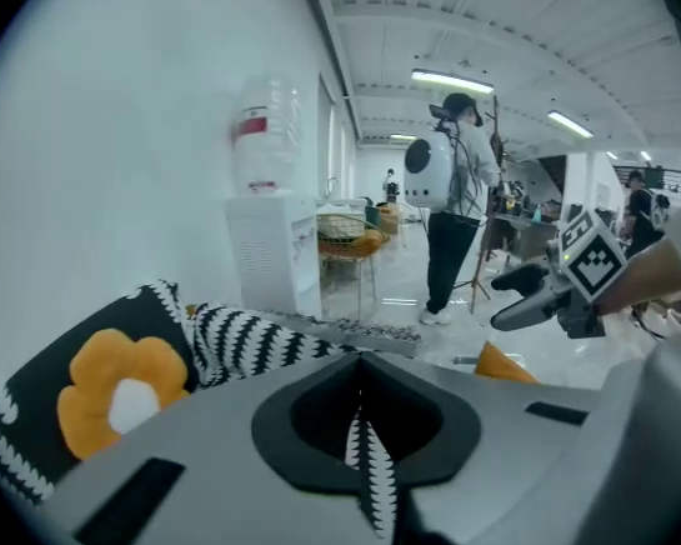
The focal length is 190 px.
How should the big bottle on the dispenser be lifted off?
With both hands, keeping it upright
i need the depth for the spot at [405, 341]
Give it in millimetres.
The depth is 373 millimeters.
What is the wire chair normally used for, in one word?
Sitting
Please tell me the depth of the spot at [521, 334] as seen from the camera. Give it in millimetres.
It's 994 millimeters away.
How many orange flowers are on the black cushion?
One flower
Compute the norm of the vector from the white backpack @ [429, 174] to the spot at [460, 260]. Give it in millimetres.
It comes to 582 millimeters.
